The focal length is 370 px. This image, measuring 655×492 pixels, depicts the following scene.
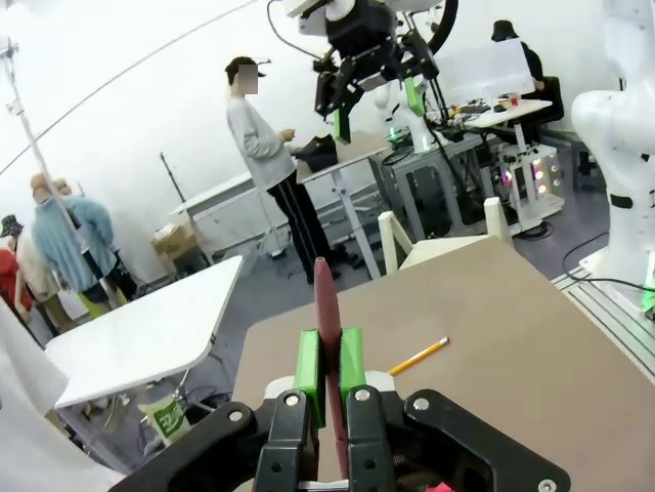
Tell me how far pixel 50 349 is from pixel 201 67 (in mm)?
3211

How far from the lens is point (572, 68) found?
8.332ft

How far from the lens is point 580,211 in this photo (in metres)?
2.231

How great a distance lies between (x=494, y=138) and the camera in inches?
104.17

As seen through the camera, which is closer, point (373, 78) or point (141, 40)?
point (373, 78)

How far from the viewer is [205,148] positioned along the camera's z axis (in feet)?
12.365

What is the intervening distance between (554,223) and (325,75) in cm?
239.9

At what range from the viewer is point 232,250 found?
3984 millimetres

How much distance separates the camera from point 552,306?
0.517 meters

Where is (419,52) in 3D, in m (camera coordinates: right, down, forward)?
(0.095, -0.216, 0.350)

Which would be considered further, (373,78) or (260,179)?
(260,179)

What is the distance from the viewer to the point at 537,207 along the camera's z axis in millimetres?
2325

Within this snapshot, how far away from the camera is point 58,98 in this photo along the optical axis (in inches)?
131.37

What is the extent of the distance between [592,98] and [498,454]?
0.719 metres

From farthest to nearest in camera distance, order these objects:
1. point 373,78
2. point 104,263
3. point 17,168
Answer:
point 17,168, point 104,263, point 373,78

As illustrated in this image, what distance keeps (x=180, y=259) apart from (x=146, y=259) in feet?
2.966

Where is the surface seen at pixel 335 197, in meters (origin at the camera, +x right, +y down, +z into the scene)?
(0.050, -0.624, 4.021)

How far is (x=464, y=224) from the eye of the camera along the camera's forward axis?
243.9 cm

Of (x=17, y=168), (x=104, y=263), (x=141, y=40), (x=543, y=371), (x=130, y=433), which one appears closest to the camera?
(x=543, y=371)

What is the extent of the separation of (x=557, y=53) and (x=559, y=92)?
2.612 feet

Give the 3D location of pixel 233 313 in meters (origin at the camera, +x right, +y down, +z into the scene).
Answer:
(-0.806, 0.487, 2.995)

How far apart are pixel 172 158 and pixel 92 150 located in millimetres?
1082

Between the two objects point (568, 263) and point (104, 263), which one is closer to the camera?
point (568, 263)
